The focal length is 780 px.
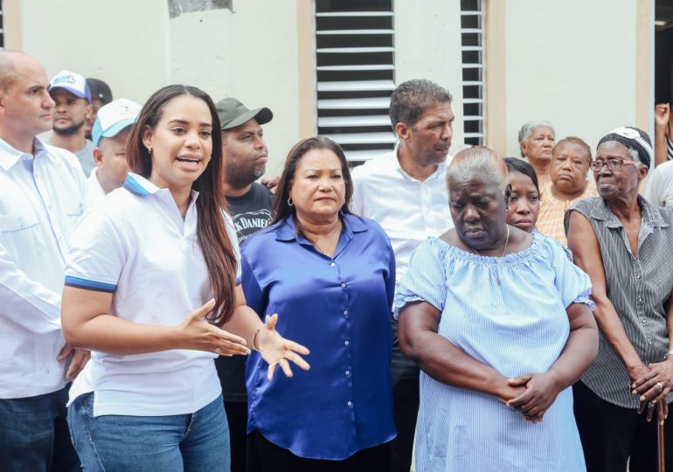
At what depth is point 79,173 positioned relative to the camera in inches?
141

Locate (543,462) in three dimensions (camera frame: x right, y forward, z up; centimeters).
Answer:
(75, 284, -83)

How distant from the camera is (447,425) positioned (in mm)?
2926

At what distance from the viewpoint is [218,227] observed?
2809mm

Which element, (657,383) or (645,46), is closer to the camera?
(657,383)

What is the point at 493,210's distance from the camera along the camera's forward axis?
3.02 meters

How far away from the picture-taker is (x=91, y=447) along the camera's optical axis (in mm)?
2492

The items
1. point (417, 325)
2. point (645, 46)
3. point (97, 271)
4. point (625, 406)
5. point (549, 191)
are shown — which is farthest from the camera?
point (645, 46)

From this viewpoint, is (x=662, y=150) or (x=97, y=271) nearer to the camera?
(x=97, y=271)

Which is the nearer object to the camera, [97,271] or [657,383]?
[97,271]

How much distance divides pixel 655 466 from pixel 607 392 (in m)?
0.42

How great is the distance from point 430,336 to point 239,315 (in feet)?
2.38

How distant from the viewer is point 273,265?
10.9 ft

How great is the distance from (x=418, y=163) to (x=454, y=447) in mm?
1687

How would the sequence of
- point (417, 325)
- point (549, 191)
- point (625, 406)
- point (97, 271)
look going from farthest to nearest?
point (549, 191) > point (625, 406) > point (417, 325) > point (97, 271)

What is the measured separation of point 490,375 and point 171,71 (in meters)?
3.98

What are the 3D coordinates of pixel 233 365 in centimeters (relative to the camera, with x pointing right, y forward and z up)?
(-50, 377, -63)

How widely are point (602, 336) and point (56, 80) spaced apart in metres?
4.02

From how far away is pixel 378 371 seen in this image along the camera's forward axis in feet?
10.9

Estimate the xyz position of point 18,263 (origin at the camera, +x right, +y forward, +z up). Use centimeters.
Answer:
(-125, 307, -11)

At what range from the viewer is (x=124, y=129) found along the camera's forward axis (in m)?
3.97

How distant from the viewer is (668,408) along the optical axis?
3637mm

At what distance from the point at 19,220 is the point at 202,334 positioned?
3.76ft
